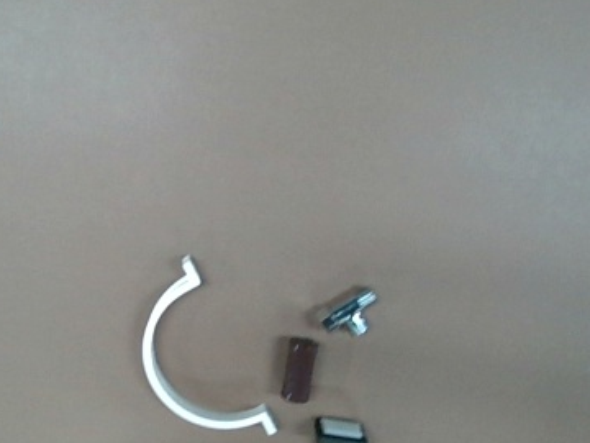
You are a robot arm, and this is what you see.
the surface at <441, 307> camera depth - 67 cm
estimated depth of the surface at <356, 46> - 62 cm
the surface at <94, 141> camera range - 61 cm
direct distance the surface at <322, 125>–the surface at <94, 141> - 22 cm
